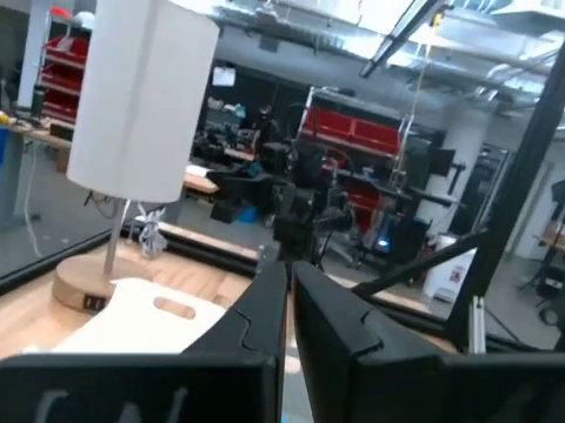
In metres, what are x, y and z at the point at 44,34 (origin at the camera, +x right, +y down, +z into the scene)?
(-2.680, -1.993, 4.084)

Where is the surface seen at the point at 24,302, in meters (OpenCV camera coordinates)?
(-0.336, 0.119, 0.468)

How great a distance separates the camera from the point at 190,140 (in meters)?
0.52

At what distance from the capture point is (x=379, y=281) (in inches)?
31.07

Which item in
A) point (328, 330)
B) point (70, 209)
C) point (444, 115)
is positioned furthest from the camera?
point (444, 115)

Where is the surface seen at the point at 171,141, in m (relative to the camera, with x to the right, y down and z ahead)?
(-0.144, -0.090, 0.484)

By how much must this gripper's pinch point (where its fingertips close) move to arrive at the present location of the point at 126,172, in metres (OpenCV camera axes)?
(-0.194, -0.069, 0.345)

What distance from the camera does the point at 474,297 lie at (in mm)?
763

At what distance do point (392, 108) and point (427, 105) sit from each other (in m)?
0.41

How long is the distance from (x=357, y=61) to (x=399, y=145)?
1.33m

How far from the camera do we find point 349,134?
4.16 m

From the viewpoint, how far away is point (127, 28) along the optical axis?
1.372 ft

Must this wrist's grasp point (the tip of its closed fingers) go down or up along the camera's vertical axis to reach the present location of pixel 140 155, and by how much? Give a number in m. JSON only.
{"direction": "up", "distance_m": 0.089}

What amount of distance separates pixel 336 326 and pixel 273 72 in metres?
4.98

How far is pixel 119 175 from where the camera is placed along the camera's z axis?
453mm

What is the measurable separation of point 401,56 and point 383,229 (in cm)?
216.8

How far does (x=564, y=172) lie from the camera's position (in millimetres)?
4586

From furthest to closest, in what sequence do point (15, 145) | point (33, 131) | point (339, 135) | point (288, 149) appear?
1. point (339, 135)
2. point (15, 145)
3. point (33, 131)
4. point (288, 149)

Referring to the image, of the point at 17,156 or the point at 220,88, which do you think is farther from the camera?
the point at 220,88

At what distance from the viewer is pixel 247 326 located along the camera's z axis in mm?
67

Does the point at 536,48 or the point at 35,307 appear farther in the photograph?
the point at 536,48

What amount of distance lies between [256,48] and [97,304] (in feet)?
15.71

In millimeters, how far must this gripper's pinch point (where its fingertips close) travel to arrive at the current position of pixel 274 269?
12

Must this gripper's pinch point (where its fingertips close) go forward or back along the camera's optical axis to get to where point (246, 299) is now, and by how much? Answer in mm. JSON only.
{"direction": "back", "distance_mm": 31}

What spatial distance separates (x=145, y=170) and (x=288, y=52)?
185.27 inches

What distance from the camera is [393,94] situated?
468.5cm
